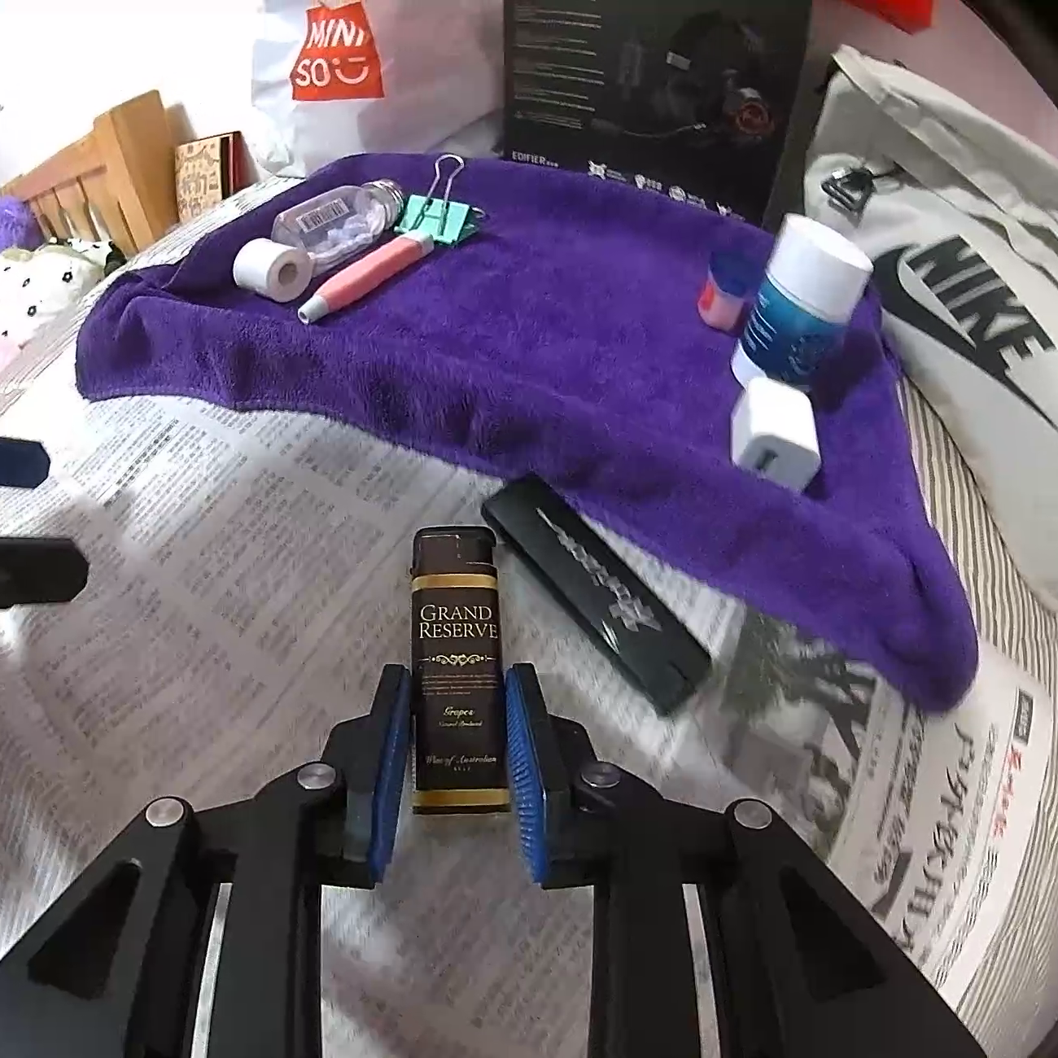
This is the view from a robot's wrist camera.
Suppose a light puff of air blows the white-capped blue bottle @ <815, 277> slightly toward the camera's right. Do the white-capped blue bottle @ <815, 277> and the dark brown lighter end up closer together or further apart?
Further apart

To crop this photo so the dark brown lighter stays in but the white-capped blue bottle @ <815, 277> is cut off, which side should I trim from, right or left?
Right

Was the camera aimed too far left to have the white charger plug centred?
Yes

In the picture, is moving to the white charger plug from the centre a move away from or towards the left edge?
Away from

